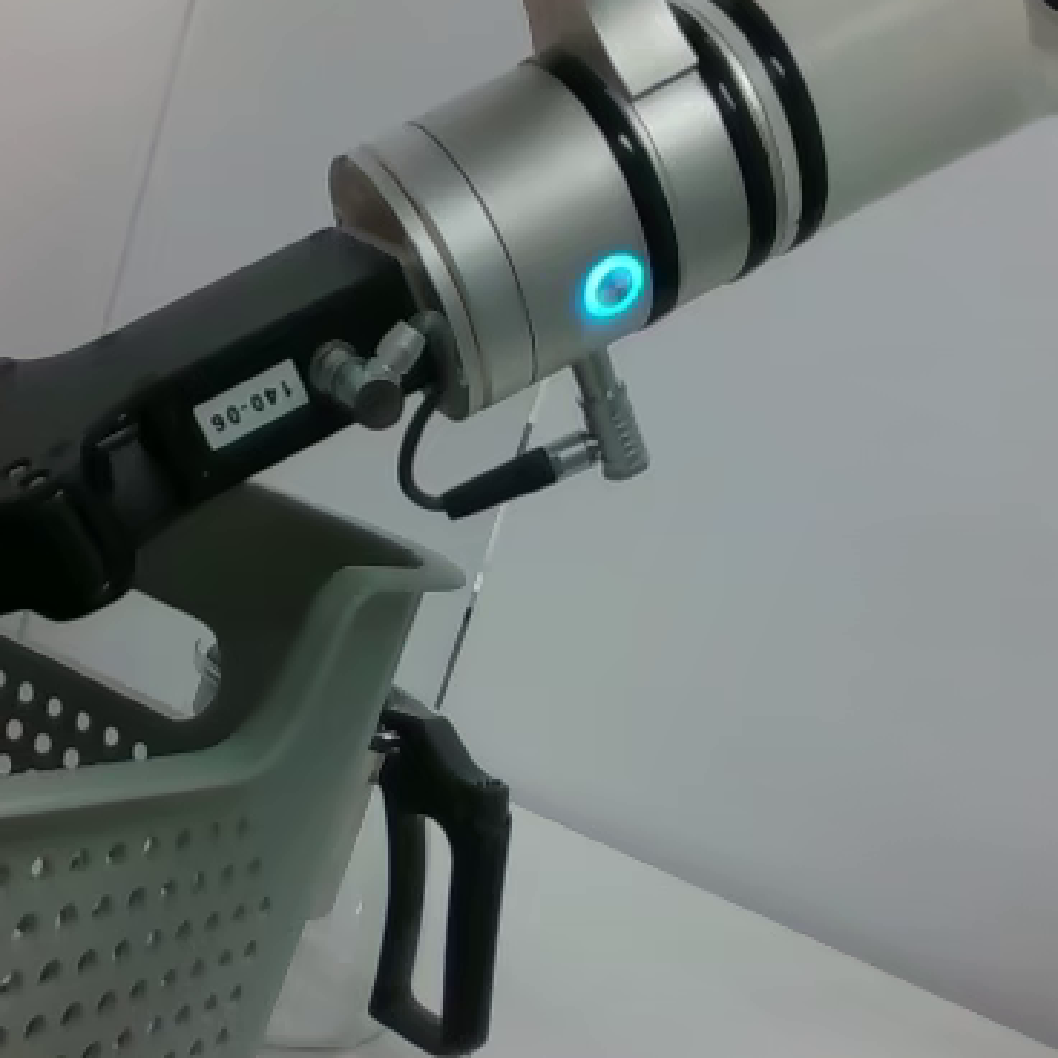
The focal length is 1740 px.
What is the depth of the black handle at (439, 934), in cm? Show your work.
True span ≈ 10.9 cm
Edge pixels: (435, 1056), (448, 723)
Span in pixels = √((448 − 435)² + (1056 − 723)²) = 333 px
Depth = focal length × true span / span in pixels = 1740 × 10.9 / 333 = 57.0 cm
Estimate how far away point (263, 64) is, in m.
0.687
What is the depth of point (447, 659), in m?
1.014
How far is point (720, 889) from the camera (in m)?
0.945
